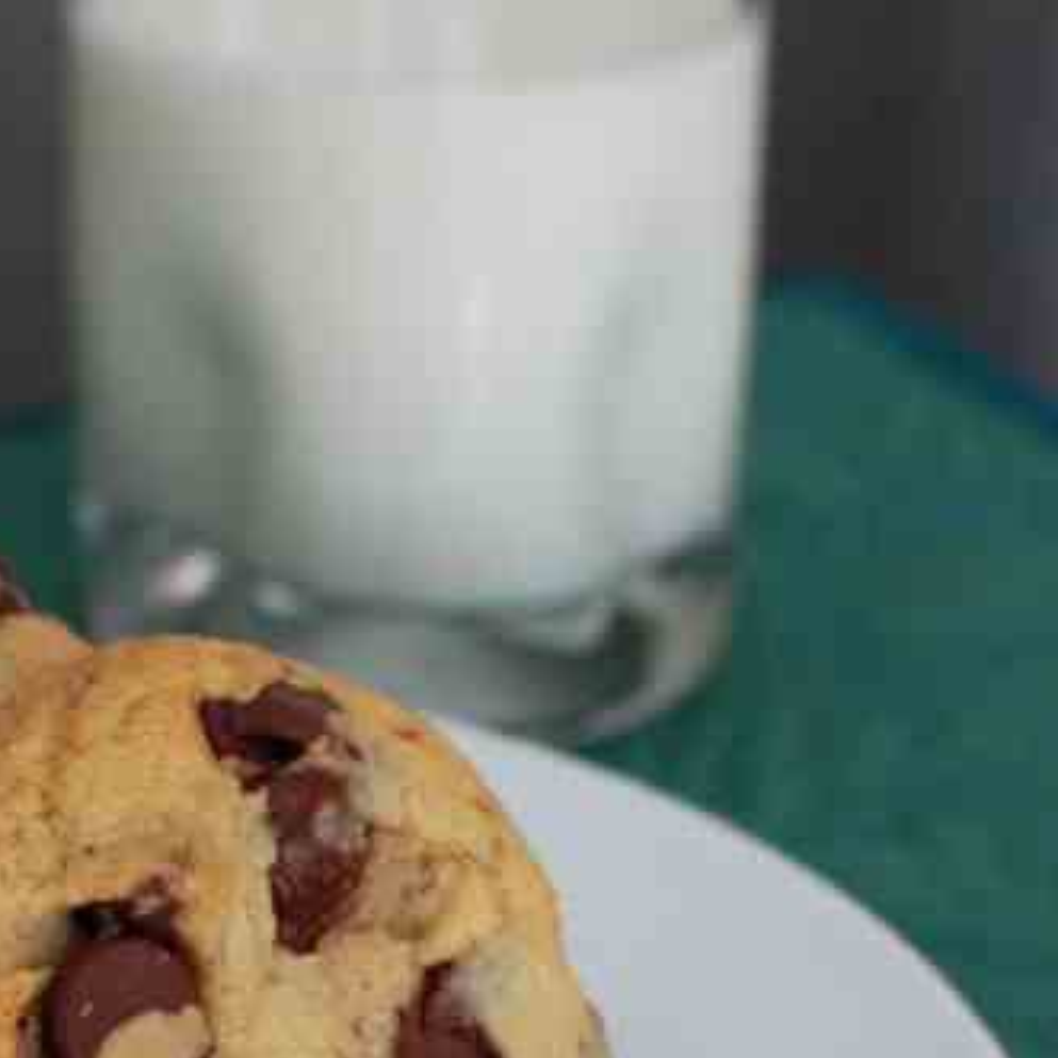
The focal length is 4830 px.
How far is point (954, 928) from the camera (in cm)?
51.0
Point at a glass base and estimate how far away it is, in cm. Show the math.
Pixel: (433, 644)
Edge pixels: (87, 580), (714, 663)
Apparent size = √((714 - 87)² + (663 - 580)²) = 632 px
Real size ≈ 7.2 cm
Depth = focal length × real size / apparent size = 4830 × 7.2 / 632 = 55.0 cm
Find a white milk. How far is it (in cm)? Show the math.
Pixel: (413, 257)
Edge pixels: (75, 116), (739, 397)
Apparent size = √((739 - 75)² + (397 - 116)²) = 721 px
Real size ≈ 7.9 cm
Depth = focal length × real size / apparent size = 4830 × 7.9 / 721 = 52.9 cm
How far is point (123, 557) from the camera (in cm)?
55.7
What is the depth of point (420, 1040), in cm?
39.3
